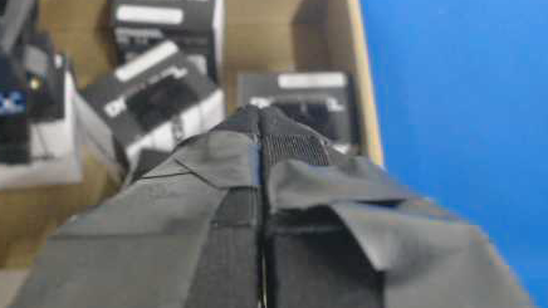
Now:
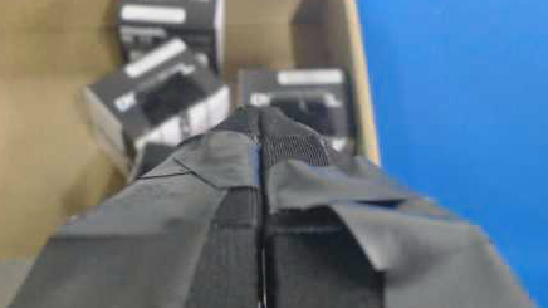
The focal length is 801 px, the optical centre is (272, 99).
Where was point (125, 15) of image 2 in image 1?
[120, 16]
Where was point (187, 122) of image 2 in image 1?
[180, 127]
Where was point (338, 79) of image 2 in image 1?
[341, 83]
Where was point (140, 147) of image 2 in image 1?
[132, 154]
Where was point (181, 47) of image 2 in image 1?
[173, 49]
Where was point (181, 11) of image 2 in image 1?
[179, 12]
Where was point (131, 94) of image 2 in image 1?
[121, 99]
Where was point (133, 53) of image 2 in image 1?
[129, 55]
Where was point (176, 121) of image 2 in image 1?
[168, 126]
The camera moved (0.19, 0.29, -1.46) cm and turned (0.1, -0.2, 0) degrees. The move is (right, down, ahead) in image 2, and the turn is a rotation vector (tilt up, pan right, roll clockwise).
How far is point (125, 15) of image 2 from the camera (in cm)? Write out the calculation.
In image 1: (120, 16)
Lens distortion: small
With the camera's turn undone = (120, 16) rotated by (-0.1, 0.2, 0) degrees = (123, 17)
Parallax in x = 123 - 125 = -2 px, too small to triangulate
Depth by eye ≈ 45.3 cm
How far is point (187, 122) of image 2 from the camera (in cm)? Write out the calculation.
In image 1: (180, 127)
Lens distortion: small
With the camera's turn undone = (180, 127) rotated by (-0.1, 0.2, 0) degrees = (183, 128)
Parallax in y = 128 - 122 = 6 px, too small to triangulate
Depth by eye ≈ 41.2 cm
